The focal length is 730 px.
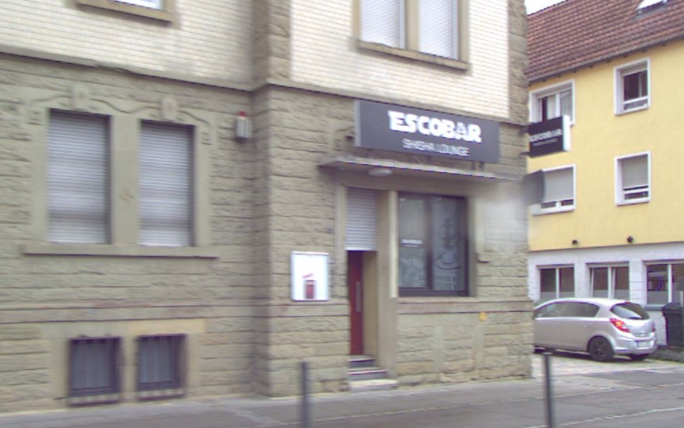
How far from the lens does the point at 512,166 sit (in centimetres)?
1420

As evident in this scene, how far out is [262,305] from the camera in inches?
424

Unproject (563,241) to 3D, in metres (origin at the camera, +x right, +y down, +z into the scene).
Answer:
(7.58, 0.96, 26.08)

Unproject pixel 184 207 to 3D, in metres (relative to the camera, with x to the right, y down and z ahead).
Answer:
(-2.36, -0.09, 10.84)

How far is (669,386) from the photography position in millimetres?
12487

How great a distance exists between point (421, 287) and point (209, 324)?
13.1ft

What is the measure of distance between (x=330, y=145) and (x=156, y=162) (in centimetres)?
273

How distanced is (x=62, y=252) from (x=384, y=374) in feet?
17.9

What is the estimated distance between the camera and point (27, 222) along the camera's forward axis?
928 centimetres

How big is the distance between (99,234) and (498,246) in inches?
289

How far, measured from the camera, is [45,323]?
30.4 ft

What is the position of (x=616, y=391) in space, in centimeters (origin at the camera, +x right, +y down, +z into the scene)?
(427, 268, 1169)

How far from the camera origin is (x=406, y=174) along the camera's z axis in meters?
12.6

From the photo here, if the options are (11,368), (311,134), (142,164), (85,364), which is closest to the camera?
(11,368)

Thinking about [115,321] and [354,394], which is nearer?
[115,321]

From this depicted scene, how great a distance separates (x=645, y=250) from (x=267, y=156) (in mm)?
16761

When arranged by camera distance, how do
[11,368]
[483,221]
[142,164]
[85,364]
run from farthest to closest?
[483,221], [142,164], [85,364], [11,368]

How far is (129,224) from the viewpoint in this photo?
10.1 metres

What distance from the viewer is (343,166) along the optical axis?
11.8 meters

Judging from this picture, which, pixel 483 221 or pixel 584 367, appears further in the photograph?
pixel 584 367

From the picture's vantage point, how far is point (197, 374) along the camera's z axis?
10.5 meters

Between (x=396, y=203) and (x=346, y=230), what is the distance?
3.49 feet

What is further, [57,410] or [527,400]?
[527,400]
